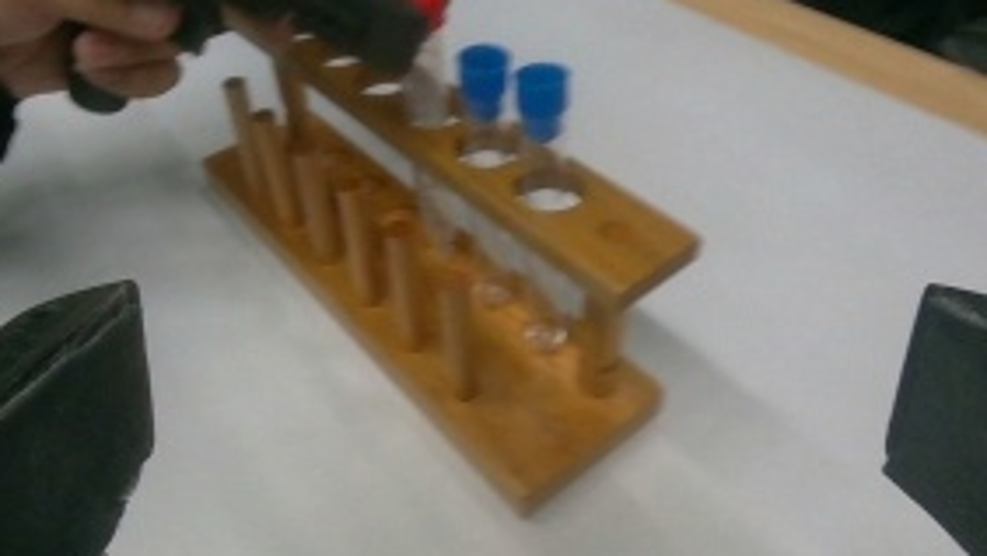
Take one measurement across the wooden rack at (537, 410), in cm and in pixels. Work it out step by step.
True span ~ 20.1 cm
Edge pixels: (298, 42), (646, 417)
Span in pixels = sqrt((646 - 298)**2 + (417 - 42)**2) = 512 px
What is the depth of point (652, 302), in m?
0.318
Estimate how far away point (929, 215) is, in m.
0.348
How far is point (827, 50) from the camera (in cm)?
49.6
